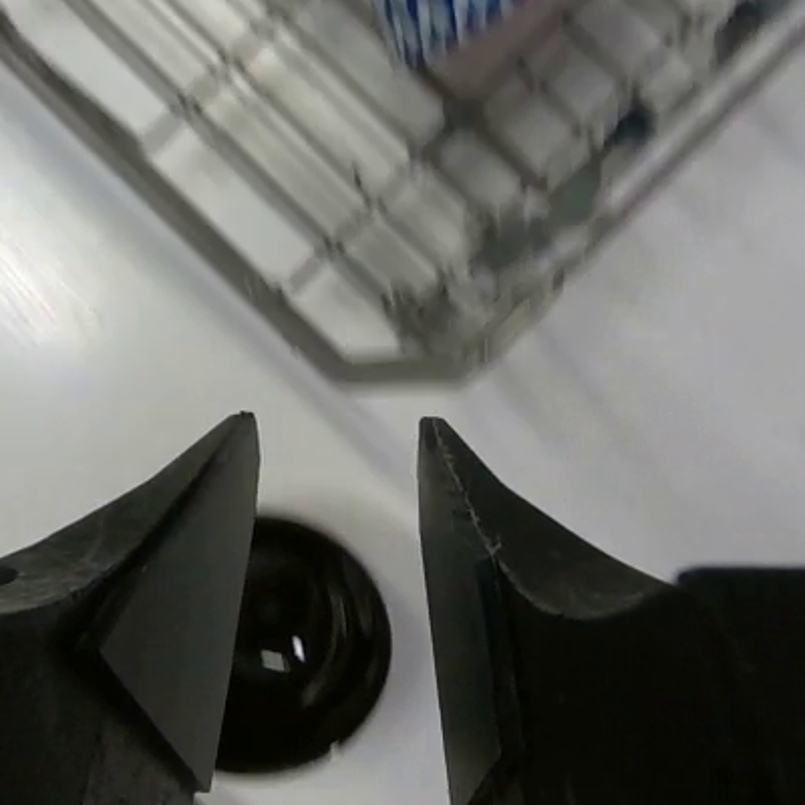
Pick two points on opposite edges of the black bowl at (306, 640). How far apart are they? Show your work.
Real span ≈ 10.1 cm
Edges: (294, 767), (330, 537)
Span in pixels = √((330 - 294)² + (767 - 537)²) = 233 px
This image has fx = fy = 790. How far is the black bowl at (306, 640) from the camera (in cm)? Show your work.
Depth = focal length × real span / span in pixels = 790 × 10.1 / 233 = 34.2 cm
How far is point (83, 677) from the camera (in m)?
0.063
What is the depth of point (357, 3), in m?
0.354
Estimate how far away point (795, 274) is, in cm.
38.3
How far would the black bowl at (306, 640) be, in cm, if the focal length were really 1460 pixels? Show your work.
Depth = focal length × real span / span in pixels = 1460 × 10.1 / 233 = 63.3 cm
